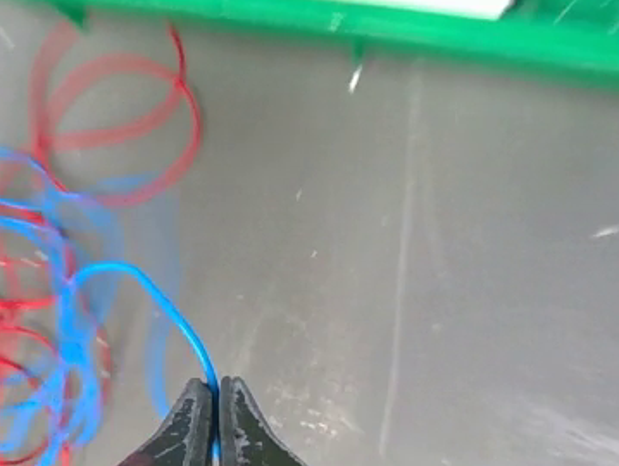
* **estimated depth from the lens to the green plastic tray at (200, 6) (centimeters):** 23.6
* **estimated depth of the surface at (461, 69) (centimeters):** 28.1
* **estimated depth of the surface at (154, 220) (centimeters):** 29.7
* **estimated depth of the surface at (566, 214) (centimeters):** 26.9
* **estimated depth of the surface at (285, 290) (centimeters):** 28.4
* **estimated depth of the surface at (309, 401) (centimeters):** 27.7
